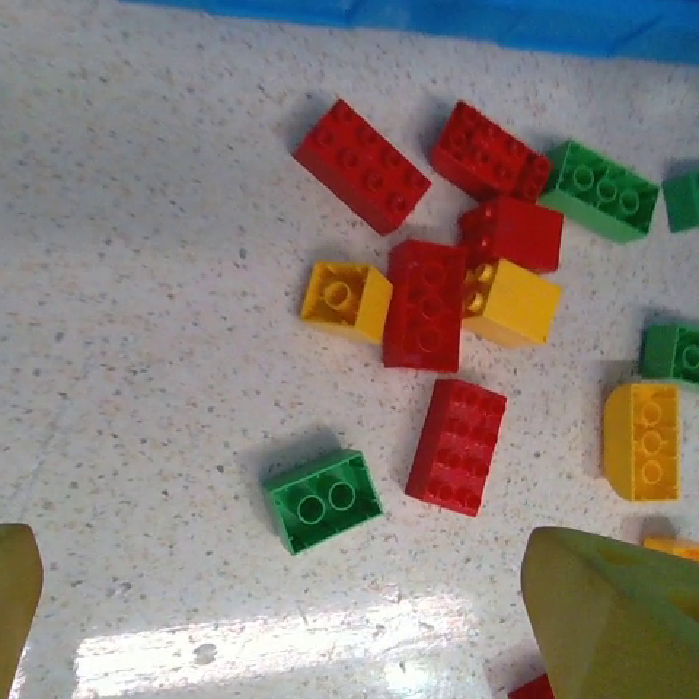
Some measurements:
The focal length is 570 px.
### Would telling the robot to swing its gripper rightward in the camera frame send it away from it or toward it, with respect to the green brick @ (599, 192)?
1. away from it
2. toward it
2. toward it

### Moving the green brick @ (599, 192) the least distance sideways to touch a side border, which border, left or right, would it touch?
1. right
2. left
1. right

